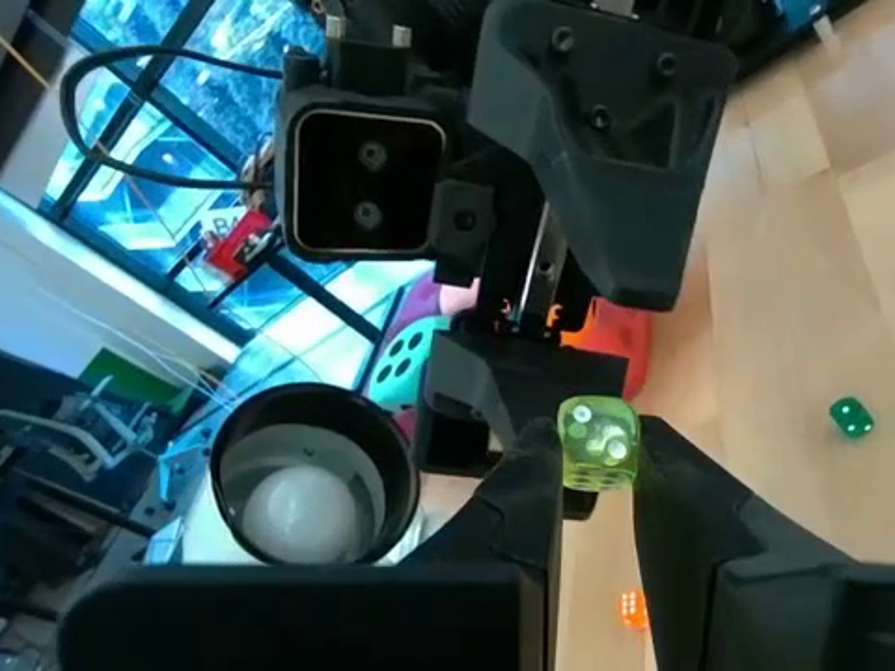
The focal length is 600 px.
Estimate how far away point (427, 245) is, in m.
0.180
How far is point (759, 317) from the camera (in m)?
0.380
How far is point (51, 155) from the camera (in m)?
3.235
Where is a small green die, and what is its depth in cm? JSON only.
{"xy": [853, 418], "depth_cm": 29.1}
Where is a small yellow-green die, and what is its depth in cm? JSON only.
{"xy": [597, 444], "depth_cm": 9.9}
